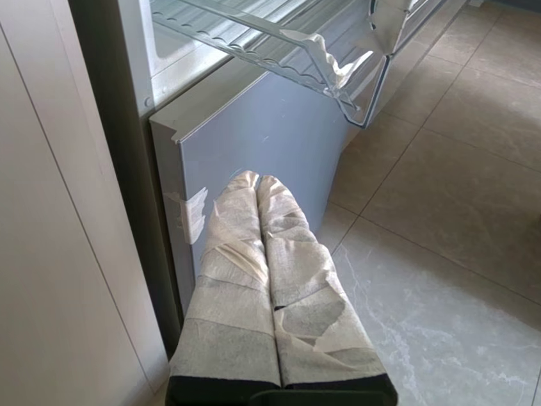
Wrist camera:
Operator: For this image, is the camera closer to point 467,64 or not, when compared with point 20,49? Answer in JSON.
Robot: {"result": false}
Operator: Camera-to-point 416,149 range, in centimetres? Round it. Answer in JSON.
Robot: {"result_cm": 171}
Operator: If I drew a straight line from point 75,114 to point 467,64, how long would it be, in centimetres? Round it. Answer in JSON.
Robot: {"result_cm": 216}
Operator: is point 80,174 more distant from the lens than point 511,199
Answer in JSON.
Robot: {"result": false}
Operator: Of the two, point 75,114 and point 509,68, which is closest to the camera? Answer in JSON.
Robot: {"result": "point 75,114"}
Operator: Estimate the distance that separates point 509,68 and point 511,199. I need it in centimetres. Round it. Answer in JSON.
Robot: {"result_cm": 90}
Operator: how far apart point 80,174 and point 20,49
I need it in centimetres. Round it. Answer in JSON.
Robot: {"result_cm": 16}
